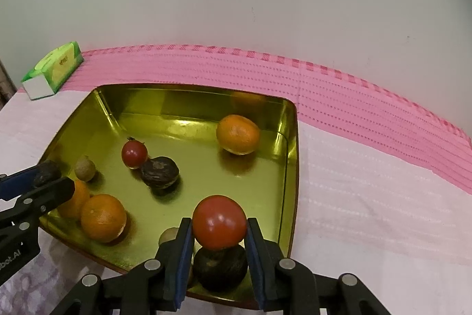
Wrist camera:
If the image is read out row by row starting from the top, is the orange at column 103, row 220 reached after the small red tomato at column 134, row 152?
yes
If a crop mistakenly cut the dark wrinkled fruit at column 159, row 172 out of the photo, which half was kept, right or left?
right
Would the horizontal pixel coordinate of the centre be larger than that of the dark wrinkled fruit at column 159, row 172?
yes
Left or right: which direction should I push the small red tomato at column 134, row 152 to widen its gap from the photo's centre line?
left
